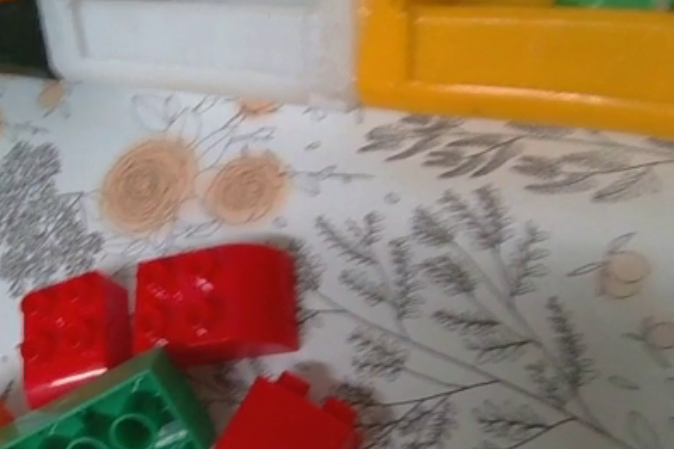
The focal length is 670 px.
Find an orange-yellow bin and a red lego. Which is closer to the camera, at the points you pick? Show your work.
Orange-yellow bin: at (465, 34), depth ≈ 16.8 cm
Red lego: at (218, 303), depth ≈ 19.8 cm
Compare the depths: 16.8 < 19.8
Answer: orange-yellow bin
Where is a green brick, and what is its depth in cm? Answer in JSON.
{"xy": [131, 427], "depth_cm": 19.2}
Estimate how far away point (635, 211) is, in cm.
18.0
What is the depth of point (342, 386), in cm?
19.4
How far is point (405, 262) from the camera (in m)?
0.200
